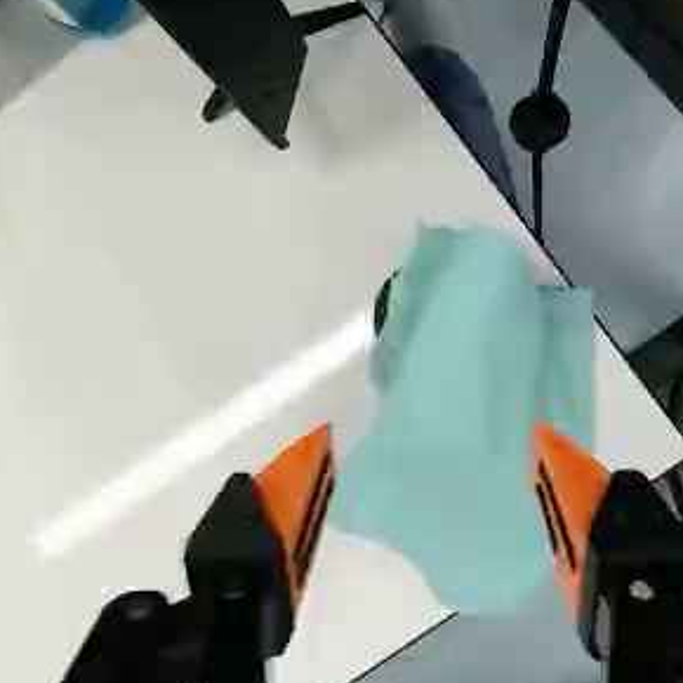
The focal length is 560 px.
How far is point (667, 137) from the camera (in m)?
1.18
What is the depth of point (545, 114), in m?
0.44
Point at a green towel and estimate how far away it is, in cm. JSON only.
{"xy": [483, 356], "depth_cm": 38.2}
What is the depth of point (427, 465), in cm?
39.8
